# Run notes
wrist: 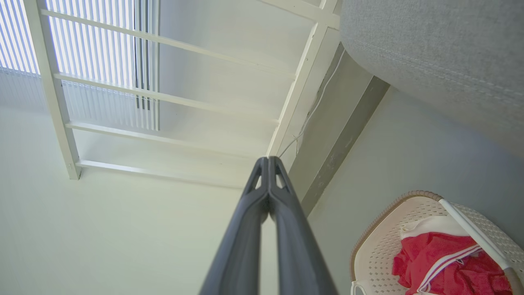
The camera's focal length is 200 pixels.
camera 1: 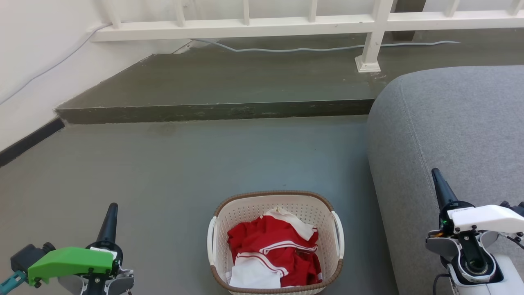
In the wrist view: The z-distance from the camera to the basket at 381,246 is 42.9 centimeters.
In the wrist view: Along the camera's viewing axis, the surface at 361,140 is 67.7 centimeters out.
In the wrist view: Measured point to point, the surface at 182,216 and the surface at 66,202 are 48.4 centimeters apart.
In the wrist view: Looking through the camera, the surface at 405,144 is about 51.5 centimeters away.
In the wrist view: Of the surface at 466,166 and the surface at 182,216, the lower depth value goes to the surface at 466,166.
